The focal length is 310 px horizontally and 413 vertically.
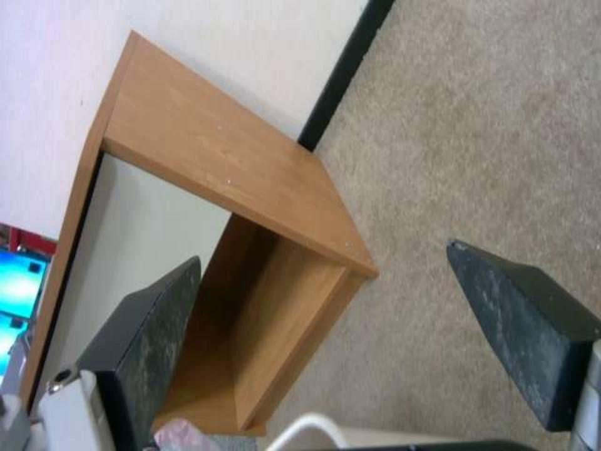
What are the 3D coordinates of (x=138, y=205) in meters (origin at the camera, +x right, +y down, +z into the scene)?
(-0.188, -0.019, 0.353)

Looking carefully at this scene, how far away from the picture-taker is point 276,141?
2.153 feet

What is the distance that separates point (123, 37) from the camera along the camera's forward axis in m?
0.57

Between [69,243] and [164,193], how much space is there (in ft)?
0.34

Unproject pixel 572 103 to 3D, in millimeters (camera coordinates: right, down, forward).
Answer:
(339, -116, 379)

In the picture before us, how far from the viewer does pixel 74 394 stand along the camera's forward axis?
0.07m

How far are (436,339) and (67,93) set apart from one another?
730 millimetres

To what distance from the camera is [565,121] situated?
1.248ft

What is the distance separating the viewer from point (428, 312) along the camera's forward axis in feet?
1.50

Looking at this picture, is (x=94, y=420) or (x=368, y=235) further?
(x=368, y=235)

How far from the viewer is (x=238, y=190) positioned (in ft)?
1.34

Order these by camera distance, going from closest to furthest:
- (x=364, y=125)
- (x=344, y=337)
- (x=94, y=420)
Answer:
(x=94, y=420) → (x=344, y=337) → (x=364, y=125)

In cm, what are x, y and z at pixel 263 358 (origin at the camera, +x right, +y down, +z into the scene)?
(-8.1, 20.8, 64.6)

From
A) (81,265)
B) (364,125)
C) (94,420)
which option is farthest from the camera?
(364,125)

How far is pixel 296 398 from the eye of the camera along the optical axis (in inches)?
24.95

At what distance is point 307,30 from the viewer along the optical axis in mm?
681

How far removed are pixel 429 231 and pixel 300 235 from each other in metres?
0.21

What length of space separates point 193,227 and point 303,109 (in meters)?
0.45

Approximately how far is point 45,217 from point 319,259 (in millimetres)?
613

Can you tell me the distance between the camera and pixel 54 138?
0.61 metres

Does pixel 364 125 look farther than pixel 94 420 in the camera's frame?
Yes

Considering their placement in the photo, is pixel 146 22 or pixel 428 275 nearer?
pixel 428 275

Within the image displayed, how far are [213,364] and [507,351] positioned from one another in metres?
0.70
